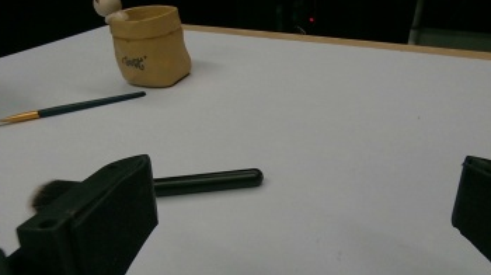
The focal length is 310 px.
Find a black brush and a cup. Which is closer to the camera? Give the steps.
Black brush: pixel (202, 181), depth: about 20.1 cm
Cup: pixel (149, 44), depth: about 32.5 cm
Depths: 20.1 < 32.5
Closer: black brush
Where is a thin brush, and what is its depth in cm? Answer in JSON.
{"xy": [70, 108], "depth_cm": 32.4}
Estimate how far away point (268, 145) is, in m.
0.248
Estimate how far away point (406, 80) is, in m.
0.324
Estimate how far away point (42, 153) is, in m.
0.264
